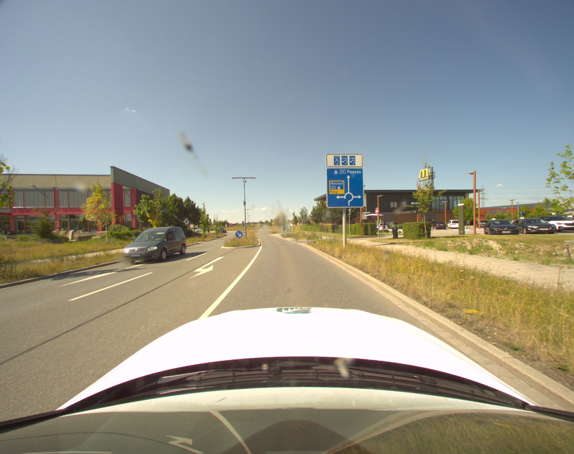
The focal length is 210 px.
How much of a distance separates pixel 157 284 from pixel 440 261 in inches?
383

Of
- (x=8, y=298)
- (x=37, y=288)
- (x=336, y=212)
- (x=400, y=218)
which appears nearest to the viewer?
(x=8, y=298)

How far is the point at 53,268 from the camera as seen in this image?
865 centimetres

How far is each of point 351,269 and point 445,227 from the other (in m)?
45.2

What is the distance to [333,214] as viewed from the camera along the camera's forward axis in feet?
112

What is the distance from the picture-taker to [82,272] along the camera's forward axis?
8.87 m

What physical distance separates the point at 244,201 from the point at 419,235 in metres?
17.0

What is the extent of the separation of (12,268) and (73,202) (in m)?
43.6

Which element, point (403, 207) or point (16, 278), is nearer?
point (16, 278)

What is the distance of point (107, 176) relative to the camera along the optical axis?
132 ft

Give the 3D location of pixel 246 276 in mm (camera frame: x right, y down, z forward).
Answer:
(-1436, 1607, 6868)

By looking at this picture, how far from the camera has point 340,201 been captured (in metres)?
14.1

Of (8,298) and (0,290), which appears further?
(0,290)

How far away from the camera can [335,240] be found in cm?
1749

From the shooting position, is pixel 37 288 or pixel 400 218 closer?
pixel 37 288

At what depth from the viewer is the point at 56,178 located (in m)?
39.0

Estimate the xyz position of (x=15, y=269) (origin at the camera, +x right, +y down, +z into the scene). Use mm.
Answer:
(-10017, 1566, 7813)

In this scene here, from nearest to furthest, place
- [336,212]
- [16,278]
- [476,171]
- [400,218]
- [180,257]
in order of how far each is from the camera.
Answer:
[16,278] < [180,257] < [476,171] < [336,212] < [400,218]

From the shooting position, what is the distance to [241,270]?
25.8 ft

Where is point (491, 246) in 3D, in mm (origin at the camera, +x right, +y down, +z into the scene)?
(12651, 1276, 13542)

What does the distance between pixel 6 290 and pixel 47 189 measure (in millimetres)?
48528

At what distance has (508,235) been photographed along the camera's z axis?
1727 centimetres

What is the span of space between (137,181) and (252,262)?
4481cm
